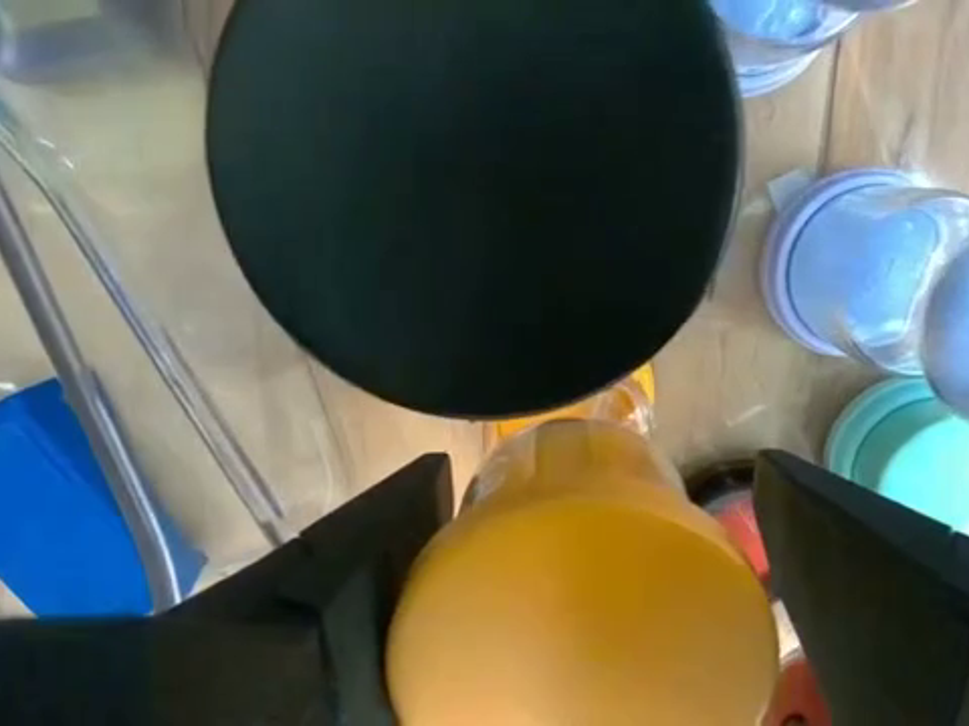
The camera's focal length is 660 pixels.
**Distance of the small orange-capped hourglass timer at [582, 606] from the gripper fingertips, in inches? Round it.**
2 inches from the fingertips.

